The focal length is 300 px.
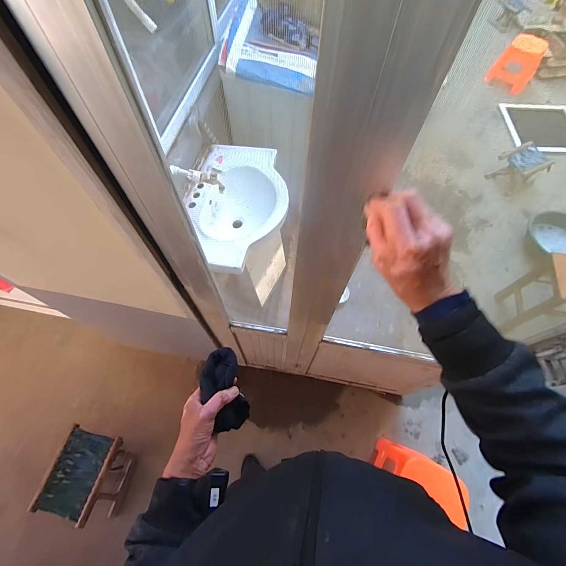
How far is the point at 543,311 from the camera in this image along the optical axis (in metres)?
1.451

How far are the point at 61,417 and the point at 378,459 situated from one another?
155.5 centimetres

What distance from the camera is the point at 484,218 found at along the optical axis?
82.85 inches

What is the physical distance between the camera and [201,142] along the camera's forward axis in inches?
53.17

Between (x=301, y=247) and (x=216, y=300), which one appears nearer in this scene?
(x=301, y=247)

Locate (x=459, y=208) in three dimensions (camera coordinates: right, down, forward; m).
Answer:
(1.216, -0.516, 2.071)

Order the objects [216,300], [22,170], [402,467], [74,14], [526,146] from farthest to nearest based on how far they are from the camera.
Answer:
[526,146]
[402,467]
[216,300]
[22,170]
[74,14]

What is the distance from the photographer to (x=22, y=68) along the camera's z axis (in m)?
0.297

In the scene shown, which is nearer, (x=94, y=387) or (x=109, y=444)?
(x=109, y=444)

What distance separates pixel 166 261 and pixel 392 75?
530 millimetres

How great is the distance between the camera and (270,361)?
4.670 feet

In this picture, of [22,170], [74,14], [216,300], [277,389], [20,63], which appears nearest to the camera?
[74,14]

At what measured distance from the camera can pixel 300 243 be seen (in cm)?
50.4

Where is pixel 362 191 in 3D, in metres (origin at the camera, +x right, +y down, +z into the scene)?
(0.100, -0.114, 0.375)

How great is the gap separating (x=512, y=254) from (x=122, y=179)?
2235 millimetres

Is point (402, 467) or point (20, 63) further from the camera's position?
point (402, 467)

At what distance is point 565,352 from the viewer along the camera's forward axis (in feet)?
5.071

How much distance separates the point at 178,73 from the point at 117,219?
1340mm

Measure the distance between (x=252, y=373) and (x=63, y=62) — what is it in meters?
1.447

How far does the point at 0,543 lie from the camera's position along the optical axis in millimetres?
1254

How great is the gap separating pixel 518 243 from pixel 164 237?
2214 millimetres

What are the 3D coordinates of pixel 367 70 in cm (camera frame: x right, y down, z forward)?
(7.2, -18.1, 25.6)

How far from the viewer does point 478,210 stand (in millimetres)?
2146
